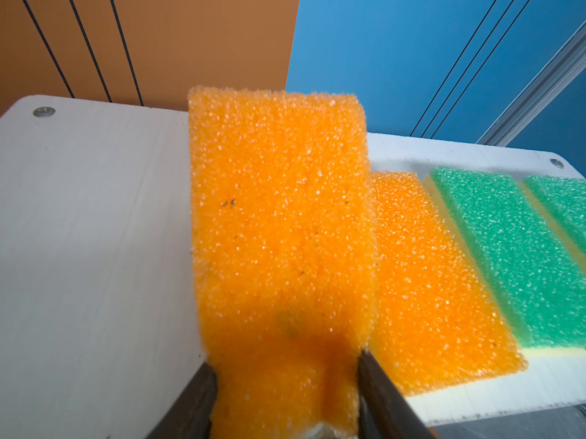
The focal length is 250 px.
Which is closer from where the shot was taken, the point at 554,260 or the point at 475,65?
the point at 554,260

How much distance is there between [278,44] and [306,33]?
0.043 m

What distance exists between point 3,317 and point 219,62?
12.49 inches

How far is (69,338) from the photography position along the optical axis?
100 mm

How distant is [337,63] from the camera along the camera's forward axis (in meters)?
0.378

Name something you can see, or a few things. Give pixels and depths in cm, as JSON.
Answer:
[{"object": "orange-topped sponge", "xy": [278, 228], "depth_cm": 8.7}]

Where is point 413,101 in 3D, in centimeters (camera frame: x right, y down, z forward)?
(24.1, -22.1, 49.0)

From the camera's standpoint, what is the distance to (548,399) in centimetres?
12.4

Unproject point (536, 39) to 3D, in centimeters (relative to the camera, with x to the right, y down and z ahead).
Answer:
(45.7, -31.6, 46.2)

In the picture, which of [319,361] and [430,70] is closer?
[319,361]

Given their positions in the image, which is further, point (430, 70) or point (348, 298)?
point (430, 70)

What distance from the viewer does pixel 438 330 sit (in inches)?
4.37

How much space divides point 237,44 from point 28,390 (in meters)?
0.346

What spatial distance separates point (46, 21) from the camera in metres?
0.240

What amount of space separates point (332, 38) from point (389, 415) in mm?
406

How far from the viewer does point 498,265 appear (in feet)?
0.453

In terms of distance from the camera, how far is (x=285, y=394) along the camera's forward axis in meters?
0.081

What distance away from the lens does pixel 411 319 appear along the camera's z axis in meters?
0.111
